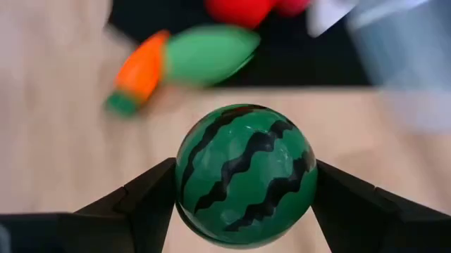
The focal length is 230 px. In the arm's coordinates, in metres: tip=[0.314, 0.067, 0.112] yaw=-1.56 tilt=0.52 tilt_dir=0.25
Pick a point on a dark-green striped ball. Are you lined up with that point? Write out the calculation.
Dark-green striped ball: pixel (245, 174)
Where the gripper would land: (245, 167)
Error right in the picture ≈ 0.001 m
Error up in the picture ≈ -0.001 m
Picture right, in the arm's axes = (cos(yaw), sin(yaw)) = (cos(-1.56), sin(-1.56)) = (0.011, -1.000)
Picture up, in the arm's axes = (-sin(yaw), cos(yaw)) = (1.000, 0.011)
Move = error right * picture right + error up * picture up = 0.001 * (0.011, -1.000) + (-0.001) * (1.000, 0.011) = (-0.001, -0.001) m
Target = tip + move = (0.314, 0.067) + (-0.001, -0.001) = (0.313, 0.066) m
Distance to move = sqrt((-0.001)^2 + (-0.001)^2) = 0.001 m
Lined up (within 0.02 m)? 0.001 < 0.02, so yes
